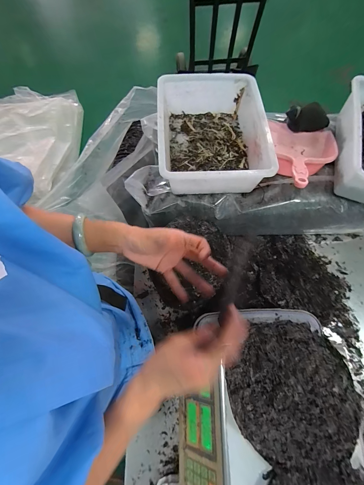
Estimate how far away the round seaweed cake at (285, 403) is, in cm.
38.4
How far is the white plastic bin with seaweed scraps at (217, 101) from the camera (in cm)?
64.6
